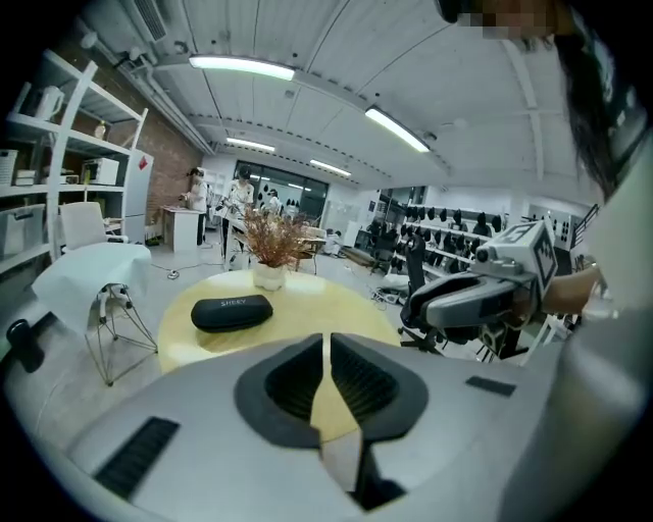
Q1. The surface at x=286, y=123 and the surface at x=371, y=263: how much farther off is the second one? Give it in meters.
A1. ~1.78 meters.

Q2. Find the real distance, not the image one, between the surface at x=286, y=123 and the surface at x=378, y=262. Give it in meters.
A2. ~3.84 meters.

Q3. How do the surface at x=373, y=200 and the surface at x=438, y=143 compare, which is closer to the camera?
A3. The surface at x=438, y=143.

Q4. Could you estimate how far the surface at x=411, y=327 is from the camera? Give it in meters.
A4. ~1.15 meters.

